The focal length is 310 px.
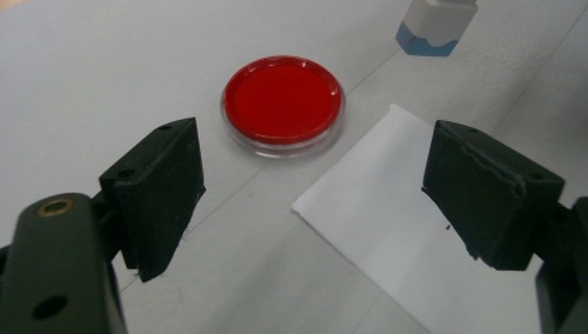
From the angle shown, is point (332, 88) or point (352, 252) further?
point (332, 88)

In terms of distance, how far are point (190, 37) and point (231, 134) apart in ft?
0.37

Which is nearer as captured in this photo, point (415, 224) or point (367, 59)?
point (415, 224)

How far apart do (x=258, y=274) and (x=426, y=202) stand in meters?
0.10

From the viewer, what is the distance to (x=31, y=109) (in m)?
0.21

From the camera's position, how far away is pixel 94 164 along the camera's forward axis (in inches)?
7.33

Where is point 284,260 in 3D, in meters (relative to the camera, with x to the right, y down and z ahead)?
(-0.005, 0.047, 0.155)

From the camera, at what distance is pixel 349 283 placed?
0.488ft

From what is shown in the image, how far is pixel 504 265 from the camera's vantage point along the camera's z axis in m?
0.06

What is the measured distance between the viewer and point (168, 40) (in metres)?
0.25

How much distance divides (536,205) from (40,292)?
8.3 centimetres

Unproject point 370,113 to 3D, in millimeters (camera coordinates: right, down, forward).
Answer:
(52, -36, 208)

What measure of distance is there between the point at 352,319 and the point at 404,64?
187 mm

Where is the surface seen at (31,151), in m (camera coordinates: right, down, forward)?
(-0.166, -0.010, 0.191)

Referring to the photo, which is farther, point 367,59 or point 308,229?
point 367,59

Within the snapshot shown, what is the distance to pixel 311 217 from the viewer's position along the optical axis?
16.7 cm

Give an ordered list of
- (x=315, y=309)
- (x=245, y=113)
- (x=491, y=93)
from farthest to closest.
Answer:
(x=491, y=93) → (x=245, y=113) → (x=315, y=309)

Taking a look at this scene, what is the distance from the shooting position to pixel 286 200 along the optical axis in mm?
173

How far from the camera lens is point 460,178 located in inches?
2.84

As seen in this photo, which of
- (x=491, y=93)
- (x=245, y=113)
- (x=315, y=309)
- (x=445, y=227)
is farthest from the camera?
(x=491, y=93)

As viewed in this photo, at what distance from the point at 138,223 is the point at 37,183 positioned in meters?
0.17

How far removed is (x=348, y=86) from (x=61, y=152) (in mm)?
195

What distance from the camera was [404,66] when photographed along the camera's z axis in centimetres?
23.4
